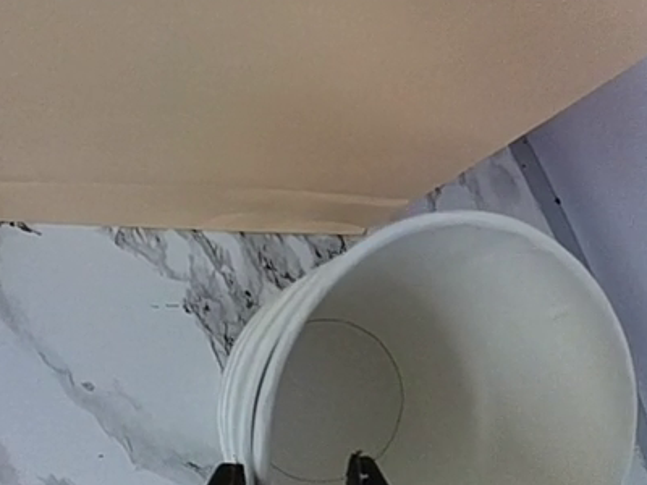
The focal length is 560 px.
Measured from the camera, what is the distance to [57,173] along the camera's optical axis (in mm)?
180

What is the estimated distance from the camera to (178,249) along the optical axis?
266mm

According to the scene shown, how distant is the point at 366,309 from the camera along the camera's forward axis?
17.0 cm

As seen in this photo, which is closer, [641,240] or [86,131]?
[86,131]

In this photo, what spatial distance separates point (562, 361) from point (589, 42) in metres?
0.076

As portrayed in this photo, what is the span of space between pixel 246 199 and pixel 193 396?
0.326 ft

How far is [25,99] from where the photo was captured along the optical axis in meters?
0.122

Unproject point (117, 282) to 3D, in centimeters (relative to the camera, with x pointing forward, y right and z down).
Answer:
(25.3, -9.8, 2.0)

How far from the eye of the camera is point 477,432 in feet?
0.492

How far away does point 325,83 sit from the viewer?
130 mm

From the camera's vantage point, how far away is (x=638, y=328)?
1.113ft

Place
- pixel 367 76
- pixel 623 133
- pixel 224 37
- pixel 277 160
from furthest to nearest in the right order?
1. pixel 623 133
2. pixel 277 160
3. pixel 367 76
4. pixel 224 37

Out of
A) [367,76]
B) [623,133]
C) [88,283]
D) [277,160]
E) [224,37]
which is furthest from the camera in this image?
[623,133]

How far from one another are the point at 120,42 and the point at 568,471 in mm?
143

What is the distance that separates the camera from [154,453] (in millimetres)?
242

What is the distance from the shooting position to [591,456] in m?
0.119

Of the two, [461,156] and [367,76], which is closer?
[367,76]

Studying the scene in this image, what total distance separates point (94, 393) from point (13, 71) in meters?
0.174

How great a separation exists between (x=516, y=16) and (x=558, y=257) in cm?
5.1

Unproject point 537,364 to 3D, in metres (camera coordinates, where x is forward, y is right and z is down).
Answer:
(0.134, 0.055, 0.032)

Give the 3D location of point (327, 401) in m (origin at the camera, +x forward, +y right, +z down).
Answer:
(0.184, 0.002, 0.054)

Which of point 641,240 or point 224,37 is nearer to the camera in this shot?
point 224,37

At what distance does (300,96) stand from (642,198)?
0.858 feet
